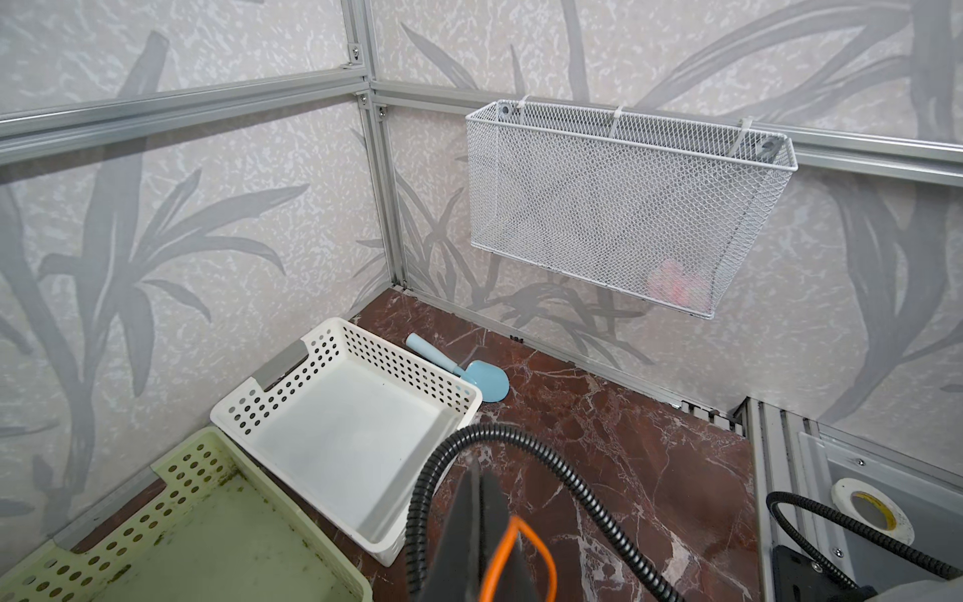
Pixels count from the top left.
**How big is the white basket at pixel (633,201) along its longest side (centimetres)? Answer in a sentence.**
Lengthwise, the white basket at pixel (633,201) comes in at around 33.6 cm.

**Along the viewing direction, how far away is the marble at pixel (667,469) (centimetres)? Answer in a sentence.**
Judging by eye, the marble at pixel (667,469) is 47.1 cm from the camera.

